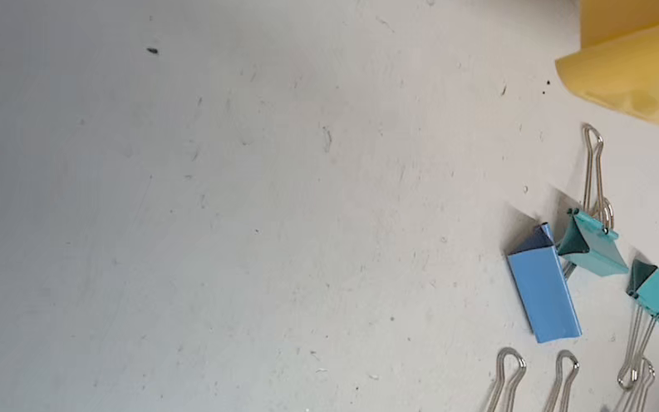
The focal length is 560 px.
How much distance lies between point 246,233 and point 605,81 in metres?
0.126

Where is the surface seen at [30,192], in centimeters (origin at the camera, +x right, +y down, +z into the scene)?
(-7.1, -0.2, 17.8)

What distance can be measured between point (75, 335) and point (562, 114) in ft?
0.798

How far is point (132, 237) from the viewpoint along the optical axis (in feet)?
0.618

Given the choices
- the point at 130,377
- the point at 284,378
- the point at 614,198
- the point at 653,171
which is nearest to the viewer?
the point at 130,377

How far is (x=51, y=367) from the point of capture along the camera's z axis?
0.583 ft

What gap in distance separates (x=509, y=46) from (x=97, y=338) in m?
0.210

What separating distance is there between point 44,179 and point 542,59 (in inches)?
8.88

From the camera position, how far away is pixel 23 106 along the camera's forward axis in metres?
0.178

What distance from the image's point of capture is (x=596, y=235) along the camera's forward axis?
291 millimetres

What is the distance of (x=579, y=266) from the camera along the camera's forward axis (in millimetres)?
294

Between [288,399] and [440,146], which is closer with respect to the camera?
[288,399]

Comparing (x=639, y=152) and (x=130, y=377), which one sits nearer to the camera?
(x=130, y=377)

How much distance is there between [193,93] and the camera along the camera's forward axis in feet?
0.652

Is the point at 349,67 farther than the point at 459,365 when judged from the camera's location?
No

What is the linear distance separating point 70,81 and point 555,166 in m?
0.220

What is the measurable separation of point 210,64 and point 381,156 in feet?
0.223

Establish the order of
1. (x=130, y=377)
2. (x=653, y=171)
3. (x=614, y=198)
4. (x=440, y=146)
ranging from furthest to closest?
1. (x=653, y=171)
2. (x=614, y=198)
3. (x=440, y=146)
4. (x=130, y=377)

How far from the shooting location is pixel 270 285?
0.685ft

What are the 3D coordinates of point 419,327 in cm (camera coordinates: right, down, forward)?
(3.9, 5.0, 24.2)

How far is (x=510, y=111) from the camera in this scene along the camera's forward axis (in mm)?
277

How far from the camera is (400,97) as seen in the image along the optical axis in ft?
0.787

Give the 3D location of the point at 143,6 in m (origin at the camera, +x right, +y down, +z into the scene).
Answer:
(-0.048, -0.052, 0.193)
